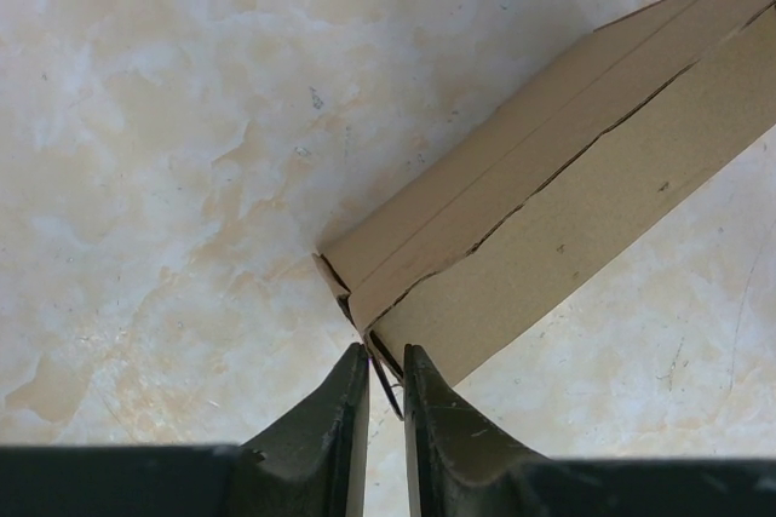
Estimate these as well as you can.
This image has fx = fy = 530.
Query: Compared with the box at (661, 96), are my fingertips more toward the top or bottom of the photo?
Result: Bottom.
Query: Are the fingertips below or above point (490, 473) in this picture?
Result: Above.
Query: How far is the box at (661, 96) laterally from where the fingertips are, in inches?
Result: 3.5 inches to the right.
